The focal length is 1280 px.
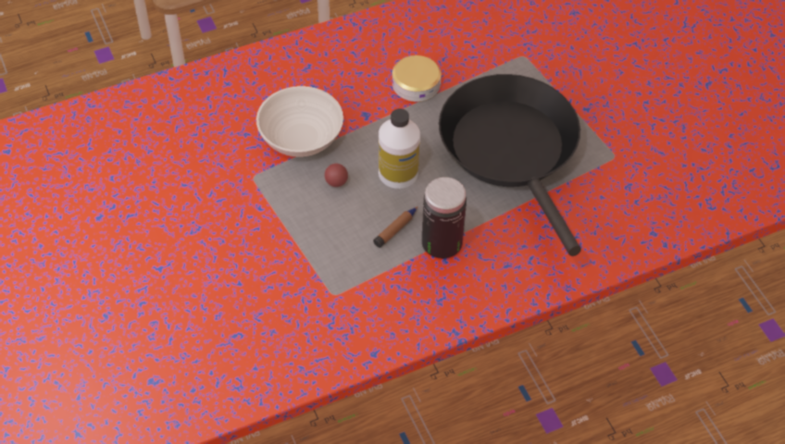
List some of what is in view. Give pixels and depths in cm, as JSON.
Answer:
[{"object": "pan", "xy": [513, 137], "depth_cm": 219.8}, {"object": "marker", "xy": [394, 228], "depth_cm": 206.5}]

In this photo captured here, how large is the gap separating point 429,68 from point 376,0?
55.50 inches

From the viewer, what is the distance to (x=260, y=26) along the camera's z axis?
3543mm

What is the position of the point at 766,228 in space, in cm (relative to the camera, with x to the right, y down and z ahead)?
(61.2, 1.1, 209.8)

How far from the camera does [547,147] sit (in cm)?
218.6

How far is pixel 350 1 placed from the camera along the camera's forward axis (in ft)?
11.829

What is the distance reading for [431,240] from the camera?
2014 millimetres

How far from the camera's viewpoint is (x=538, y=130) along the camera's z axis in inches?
86.92

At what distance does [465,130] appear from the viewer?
2206 mm

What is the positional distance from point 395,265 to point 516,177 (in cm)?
26.9

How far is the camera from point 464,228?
79.83 inches

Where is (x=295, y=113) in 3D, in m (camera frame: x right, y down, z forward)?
(-0.167, -0.188, 2.216)

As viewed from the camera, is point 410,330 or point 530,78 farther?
point 530,78

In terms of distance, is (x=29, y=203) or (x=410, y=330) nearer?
(x=410, y=330)

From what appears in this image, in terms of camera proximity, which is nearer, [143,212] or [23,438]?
[23,438]

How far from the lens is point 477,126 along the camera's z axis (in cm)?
221.2

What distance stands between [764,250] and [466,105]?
120.6 cm

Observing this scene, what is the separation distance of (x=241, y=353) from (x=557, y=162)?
2.068ft
